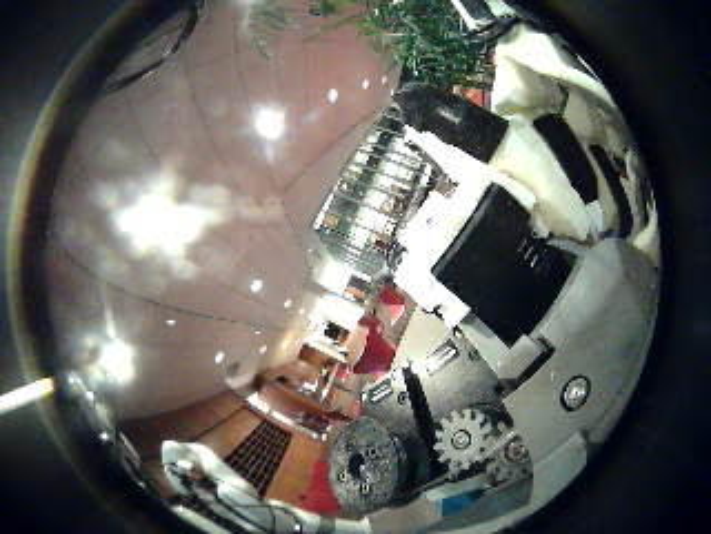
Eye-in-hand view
**Compute the depth difference, the surface at (387,121) minus the surface at (287,239). (Unit: meters)**
1.30m

**Which is more close to camera, the surface at (256,279) or the surface at (363,368)?**
the surface at (363,368)

**In this image, which is closer: the surface at (269,345) or the surface at (243,290)?**
the surface at (243,290)

